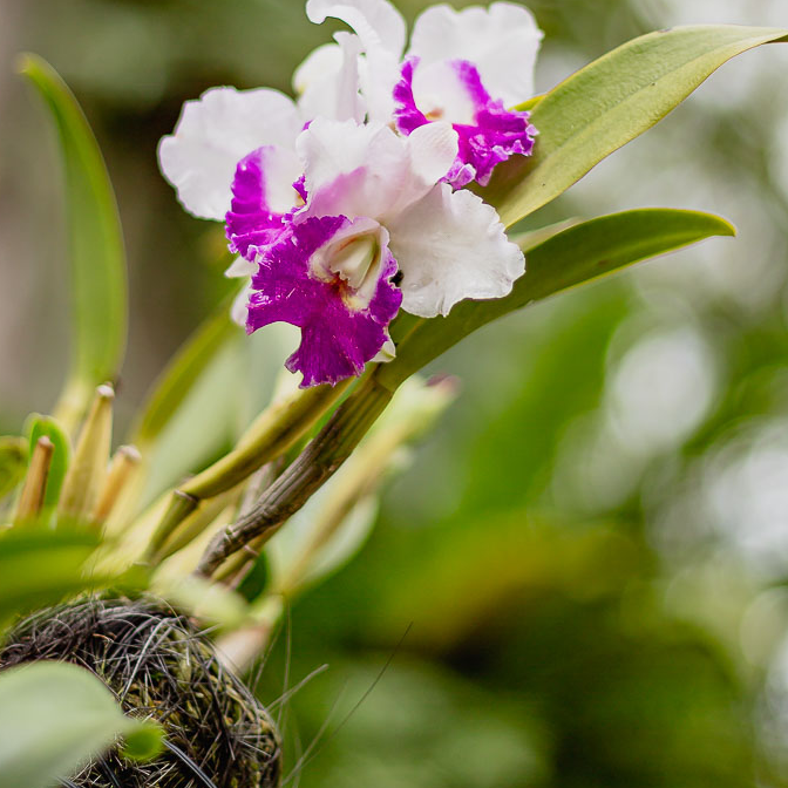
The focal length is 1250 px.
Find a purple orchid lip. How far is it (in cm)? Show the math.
Pixel: (323, 300)
Opposite edges: (280, 226), (361, 368)
Span in the image = √((361 − 280)² + (368 − 226)²) = 163 px
True span ≈ 5.0 cm
Distance = focal length × true span ÷ span in the image = 1250 × 5.0 ÷ 163 = 38.3 cm
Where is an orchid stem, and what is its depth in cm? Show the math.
Pixel: (301, 474)
Opposite edges: (202, 576), (387, 386)
Span in the image = √((387 − 202)² + (576 − 386)²) = 265 px
True span ≈ 8.5 cm
Distance = focal length × true span ÷ span in the image = 1250 × 8.5 ÷ 265 = 40.1 cm
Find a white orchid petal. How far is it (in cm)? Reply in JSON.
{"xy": [367, 36], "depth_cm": 40.1}
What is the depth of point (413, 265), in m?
0.381
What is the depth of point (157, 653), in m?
0.398
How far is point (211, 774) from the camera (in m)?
0.395
